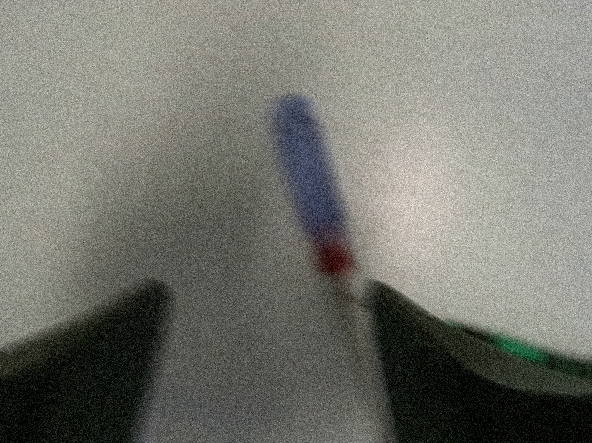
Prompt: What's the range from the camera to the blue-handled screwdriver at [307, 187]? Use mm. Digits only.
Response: 185

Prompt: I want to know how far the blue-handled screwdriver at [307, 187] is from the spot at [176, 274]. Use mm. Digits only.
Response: 69

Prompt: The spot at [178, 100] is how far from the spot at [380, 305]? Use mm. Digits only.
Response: 123

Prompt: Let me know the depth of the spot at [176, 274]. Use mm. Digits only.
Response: 193

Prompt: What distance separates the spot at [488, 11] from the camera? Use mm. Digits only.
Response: 184

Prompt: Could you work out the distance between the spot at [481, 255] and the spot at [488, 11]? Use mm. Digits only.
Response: 100

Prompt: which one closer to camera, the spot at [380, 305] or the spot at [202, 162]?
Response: spot at [380, 305]

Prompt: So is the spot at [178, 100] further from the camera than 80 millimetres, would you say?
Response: yep

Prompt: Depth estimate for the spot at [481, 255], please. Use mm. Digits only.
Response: 188

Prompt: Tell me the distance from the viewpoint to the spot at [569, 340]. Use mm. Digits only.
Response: 188

